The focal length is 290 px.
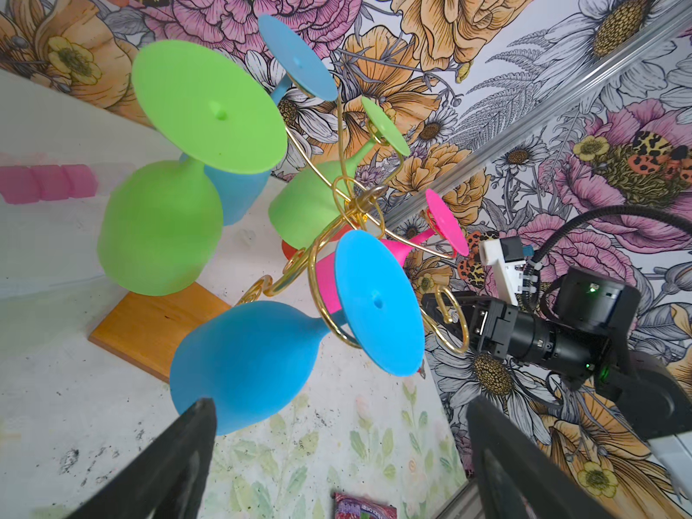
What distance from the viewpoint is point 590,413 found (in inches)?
25.70

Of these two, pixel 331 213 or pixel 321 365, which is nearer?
pixel 331 213

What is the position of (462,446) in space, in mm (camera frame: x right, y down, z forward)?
(320, 479, 816)

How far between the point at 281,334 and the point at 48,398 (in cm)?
29.4

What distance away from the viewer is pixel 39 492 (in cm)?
26.7

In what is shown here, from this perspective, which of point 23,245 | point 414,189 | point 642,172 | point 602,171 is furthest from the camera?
point 414,189

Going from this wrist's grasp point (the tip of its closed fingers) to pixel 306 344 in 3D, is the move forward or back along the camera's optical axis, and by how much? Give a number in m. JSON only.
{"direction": "forward", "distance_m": 0.087}

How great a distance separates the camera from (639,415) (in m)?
0.31

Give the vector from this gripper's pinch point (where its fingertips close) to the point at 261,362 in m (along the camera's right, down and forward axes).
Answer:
(-0.052, 0.011, 0.083)

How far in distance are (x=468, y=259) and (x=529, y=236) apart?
167mm

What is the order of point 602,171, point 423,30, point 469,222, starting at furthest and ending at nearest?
point 469,222 > point 602,171 > point 423,30

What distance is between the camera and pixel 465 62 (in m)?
0.59

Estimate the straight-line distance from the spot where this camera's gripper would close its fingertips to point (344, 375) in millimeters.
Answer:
515

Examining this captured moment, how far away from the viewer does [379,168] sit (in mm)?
806

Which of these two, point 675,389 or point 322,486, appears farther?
point 322,486

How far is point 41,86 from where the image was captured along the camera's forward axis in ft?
1.35

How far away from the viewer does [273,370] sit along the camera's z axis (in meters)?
0.18

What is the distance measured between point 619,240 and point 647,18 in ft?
1.46

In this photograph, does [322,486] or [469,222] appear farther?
[469,222]

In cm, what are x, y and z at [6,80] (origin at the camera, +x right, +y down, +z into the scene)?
(-45.8, -22.6, 38.3)

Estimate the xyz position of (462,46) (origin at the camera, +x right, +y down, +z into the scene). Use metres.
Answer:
(0.229, -0.391, 0.564)

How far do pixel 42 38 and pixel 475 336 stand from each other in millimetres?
685

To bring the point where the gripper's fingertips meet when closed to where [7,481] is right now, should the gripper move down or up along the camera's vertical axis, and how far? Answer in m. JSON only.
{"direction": "down", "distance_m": 0.133}

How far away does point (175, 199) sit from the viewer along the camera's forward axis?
0.19 meters

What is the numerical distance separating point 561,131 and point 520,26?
0.31 m

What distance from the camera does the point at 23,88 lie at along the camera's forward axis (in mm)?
395

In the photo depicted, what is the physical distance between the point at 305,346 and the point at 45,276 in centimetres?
35.2
